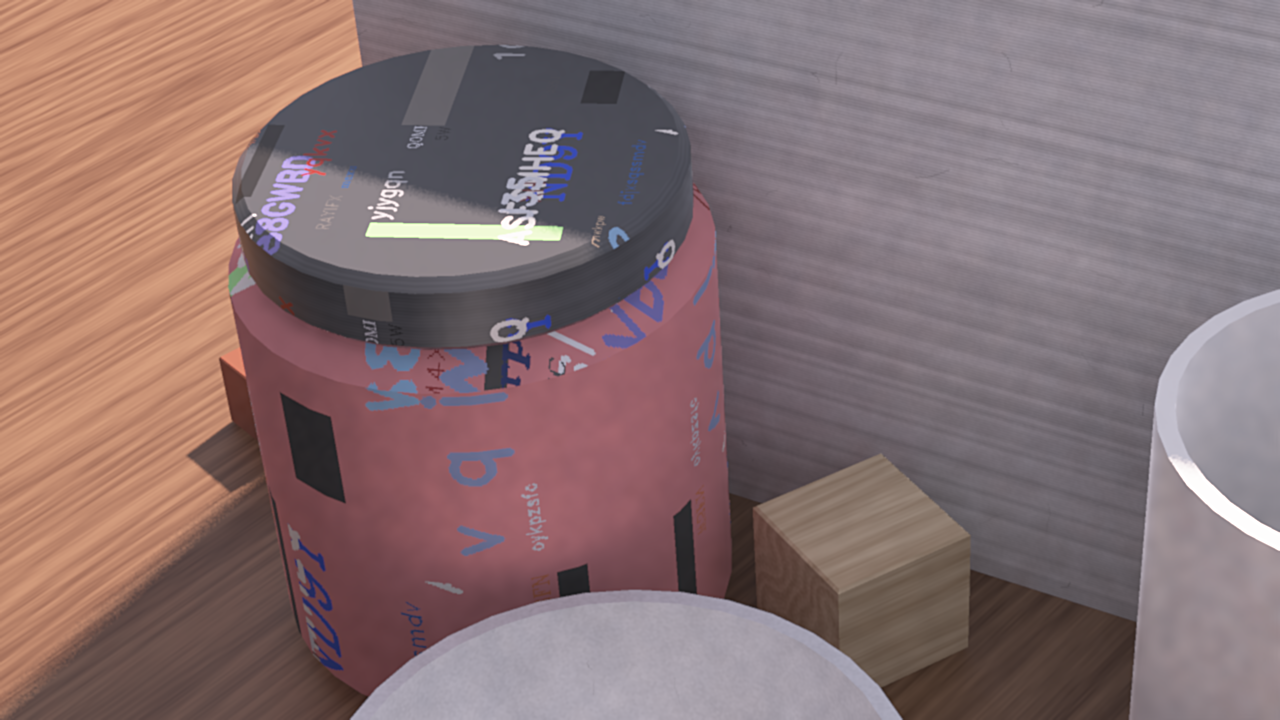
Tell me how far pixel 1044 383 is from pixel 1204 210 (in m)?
0.053

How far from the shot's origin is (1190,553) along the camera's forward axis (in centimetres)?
35.9

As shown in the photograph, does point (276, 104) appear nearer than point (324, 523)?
No

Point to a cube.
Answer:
(866, 568)

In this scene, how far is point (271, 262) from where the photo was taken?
0.411m

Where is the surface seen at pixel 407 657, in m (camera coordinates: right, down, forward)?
(-0.043, 0.055, 0.445)

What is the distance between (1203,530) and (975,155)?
9.9 cm

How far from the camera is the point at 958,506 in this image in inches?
18.79

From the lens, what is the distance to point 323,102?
17.56 inches

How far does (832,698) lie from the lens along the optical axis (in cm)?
41.0

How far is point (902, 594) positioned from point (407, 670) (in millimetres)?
96

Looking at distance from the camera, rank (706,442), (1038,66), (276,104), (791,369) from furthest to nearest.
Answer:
(276,104) → (791,369) → (706,442) → (1038,66)

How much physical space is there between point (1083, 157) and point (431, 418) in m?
0.121

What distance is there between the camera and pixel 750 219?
46.4 cm

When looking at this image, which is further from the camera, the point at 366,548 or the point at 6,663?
the point at 6,663

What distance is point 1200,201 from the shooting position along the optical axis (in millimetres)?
409

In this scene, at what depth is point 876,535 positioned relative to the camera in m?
0.450

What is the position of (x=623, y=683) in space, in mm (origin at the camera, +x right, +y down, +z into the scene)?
(-3, 57, 429)
